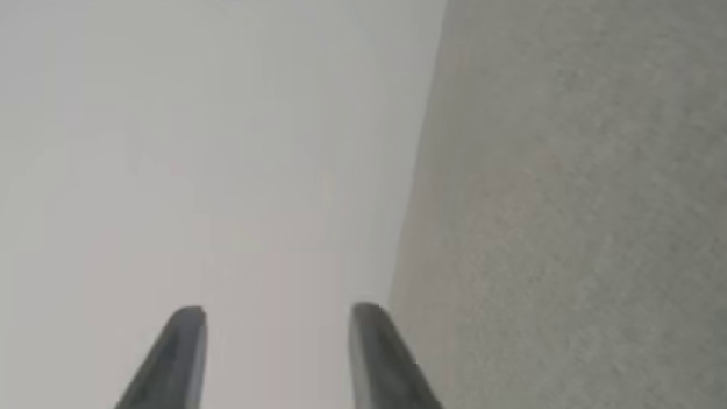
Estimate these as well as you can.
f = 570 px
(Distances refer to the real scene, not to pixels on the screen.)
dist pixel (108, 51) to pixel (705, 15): 0.451 m
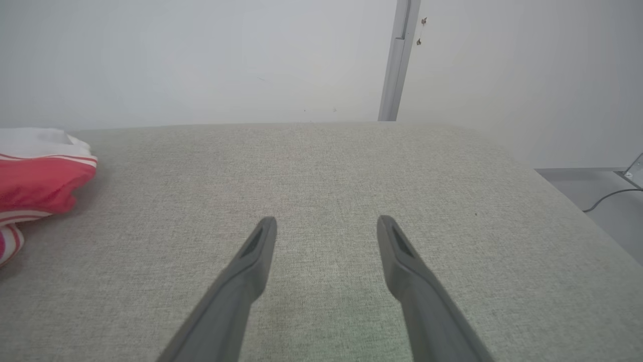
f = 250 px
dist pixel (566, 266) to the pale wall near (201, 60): 0.583 m
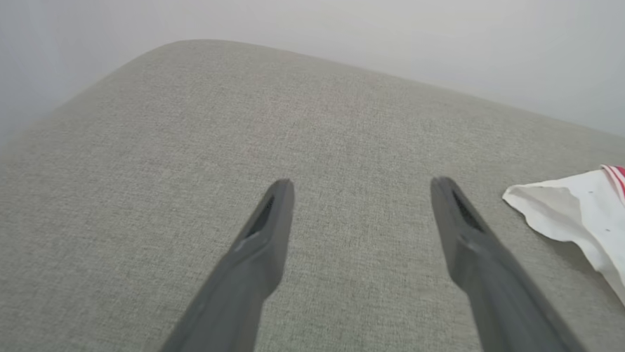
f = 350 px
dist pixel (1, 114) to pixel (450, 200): 0.940 m
